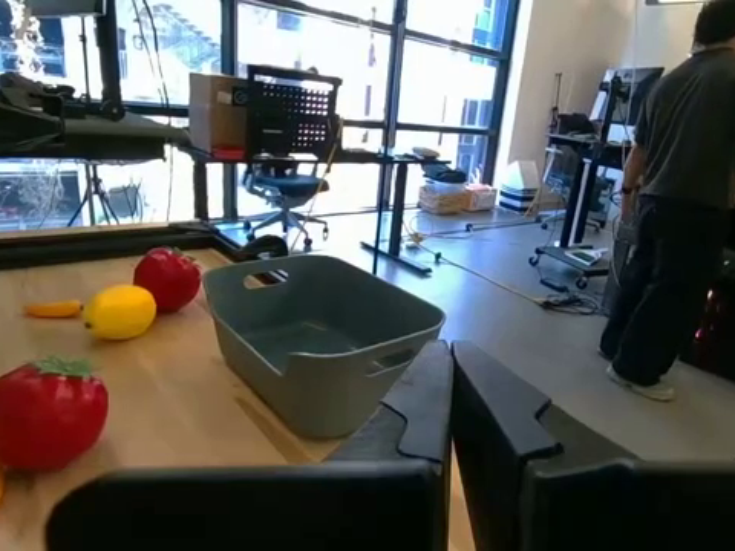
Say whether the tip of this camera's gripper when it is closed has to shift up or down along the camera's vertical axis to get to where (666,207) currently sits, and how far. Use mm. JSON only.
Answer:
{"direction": "up", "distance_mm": 278}

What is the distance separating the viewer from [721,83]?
1611mm

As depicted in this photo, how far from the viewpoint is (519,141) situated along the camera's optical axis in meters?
5.401

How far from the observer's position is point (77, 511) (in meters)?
0.037

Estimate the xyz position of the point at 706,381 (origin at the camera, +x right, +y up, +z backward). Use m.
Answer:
(1.701, -0.535, -2.339)

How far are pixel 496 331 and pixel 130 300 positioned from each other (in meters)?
2.437

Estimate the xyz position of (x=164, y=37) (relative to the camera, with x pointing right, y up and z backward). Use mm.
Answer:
(-1285, 1518, -3267)

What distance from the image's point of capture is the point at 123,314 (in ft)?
1.574

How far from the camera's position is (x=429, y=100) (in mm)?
4922

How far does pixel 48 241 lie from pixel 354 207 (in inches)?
154.09

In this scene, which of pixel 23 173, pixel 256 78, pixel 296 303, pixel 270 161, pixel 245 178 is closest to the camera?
pixel 296 303

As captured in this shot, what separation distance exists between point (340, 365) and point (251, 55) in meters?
3.908

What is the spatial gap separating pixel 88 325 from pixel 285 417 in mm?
221

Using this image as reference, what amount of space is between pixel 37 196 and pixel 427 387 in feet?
11.730

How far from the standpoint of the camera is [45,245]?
719 millimetres

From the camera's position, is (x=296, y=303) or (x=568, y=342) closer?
(x=296, y=303)

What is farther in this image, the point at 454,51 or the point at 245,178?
the point at 454,51

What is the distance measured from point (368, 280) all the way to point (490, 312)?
101.24 inches

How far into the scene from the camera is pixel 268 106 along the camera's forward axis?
2471 millimetres

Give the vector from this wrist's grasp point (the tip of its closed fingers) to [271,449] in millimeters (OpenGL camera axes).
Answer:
(-87, -105, -251)

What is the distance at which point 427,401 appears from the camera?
0.242 feet

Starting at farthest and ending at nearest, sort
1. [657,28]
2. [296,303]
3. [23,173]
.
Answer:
[657,28], [23,173], [296,303]

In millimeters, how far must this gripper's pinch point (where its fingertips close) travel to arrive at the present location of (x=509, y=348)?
2565

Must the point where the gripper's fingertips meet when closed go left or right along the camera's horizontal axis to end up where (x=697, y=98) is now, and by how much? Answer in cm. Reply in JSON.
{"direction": "right", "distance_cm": 115.8}

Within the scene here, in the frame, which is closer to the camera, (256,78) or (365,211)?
(256,78)

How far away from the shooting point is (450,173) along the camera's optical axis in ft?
17.405

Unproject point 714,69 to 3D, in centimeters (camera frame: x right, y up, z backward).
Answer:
(121.6, 72.3, -163.0)
